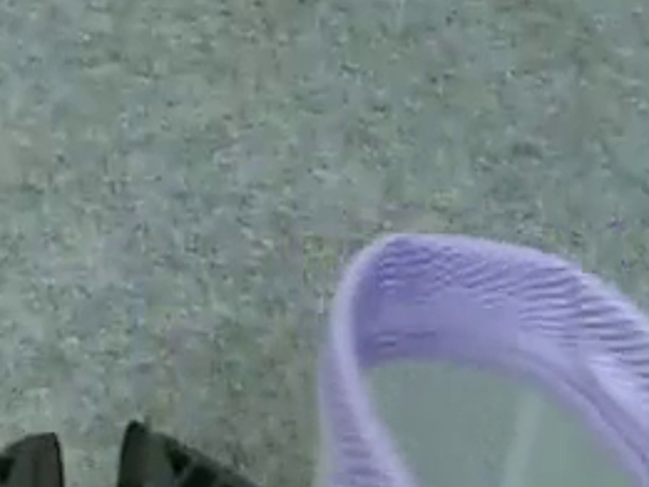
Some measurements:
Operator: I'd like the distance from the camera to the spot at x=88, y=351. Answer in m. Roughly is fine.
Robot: about 0.34 meters
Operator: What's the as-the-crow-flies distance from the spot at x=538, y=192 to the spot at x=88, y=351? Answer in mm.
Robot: about 183 millimeters
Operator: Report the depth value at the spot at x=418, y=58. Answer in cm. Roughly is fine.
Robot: about 46 centimeters
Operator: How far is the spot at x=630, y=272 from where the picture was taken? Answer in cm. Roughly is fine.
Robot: about 42 centimeters
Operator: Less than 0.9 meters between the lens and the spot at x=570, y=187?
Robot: yes
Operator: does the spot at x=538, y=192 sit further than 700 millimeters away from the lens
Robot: no
